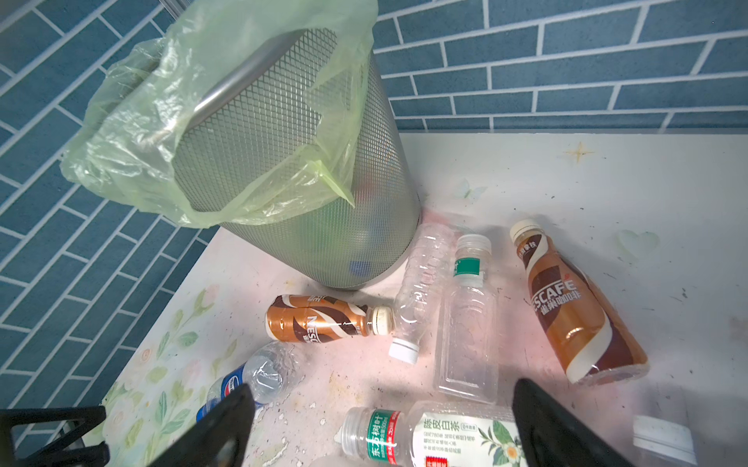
<question>Are my finger tips less than 9.1 centimeters off from the brown bottle @ 601,355? Answer in JSON.</question>
<answer>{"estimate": false}</answer>
